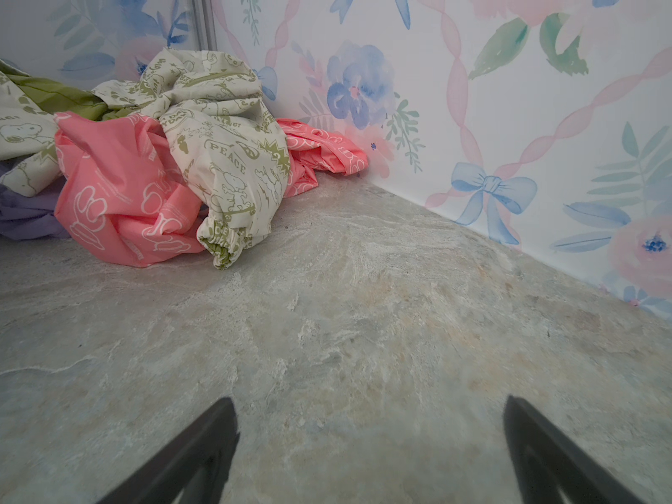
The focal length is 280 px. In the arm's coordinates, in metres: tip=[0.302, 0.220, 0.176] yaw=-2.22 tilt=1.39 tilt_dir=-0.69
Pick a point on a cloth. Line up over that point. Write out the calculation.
Cloth: at (128, 208)
Spot straight below the gripper: below the image
Error right in the image ~ -0.215 m
Error up in the image ~ 0.194 m
Image right, in the arm's axes = (cos(yaw), sin(yaw)) = (cos(-2.22), sin(-2.22)) = (-0.605, -0.797)
Image up, in the arm's axes = (-sin(yaw), cos(yaw)) = (0.797, -0.605)
Move = error right * image right + error up * image up = -0.215 * (-0.605, -0.797) + 0.194 * (0.797, -0.605) = (0.285, 0.054) m
Goal = tip + move = (0.302, 0.220) + (0.285, 0.054) = (0.587, 0.274) m
Length of the move = sqrt(0.285**2 + 0.054**2) = 0.290 m
Lined up before the move (within 0.02 m)? 0.290 >= 0.02, so no
